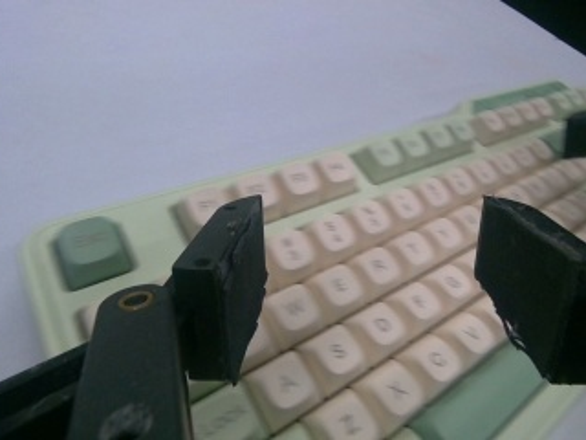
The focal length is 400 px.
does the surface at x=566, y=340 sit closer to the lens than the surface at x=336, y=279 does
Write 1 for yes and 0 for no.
1
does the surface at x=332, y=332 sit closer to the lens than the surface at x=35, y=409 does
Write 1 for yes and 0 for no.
0
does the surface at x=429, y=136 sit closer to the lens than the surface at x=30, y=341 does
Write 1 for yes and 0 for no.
0
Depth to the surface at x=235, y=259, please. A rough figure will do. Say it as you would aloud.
seventy-eight millimetres
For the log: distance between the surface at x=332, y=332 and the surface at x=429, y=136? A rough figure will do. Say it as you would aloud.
one hundred seventeen millimetres
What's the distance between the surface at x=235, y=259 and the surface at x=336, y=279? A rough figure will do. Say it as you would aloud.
sixty-eight millimetres
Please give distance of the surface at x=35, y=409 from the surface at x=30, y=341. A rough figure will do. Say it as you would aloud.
ninety-five millimetres
